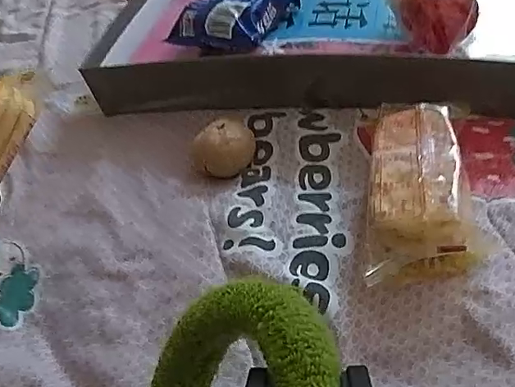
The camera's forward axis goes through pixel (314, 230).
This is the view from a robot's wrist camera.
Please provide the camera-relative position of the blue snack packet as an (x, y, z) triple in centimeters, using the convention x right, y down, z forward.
-4.9, -14.9, 29.4
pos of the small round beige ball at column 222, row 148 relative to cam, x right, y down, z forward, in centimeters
-4.5, -5.3, 24.9
